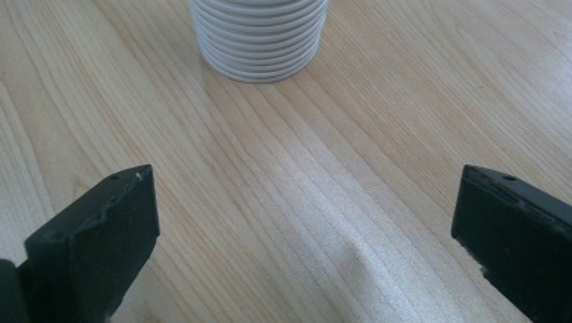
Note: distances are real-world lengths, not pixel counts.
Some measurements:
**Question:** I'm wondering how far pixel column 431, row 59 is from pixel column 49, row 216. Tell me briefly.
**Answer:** Just about 21.7 centimetres.

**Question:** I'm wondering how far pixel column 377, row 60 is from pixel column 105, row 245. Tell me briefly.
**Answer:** Just about 17.1 centimetres.

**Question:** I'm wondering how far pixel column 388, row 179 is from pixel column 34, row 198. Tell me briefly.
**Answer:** Just about 16.8 centimetres.

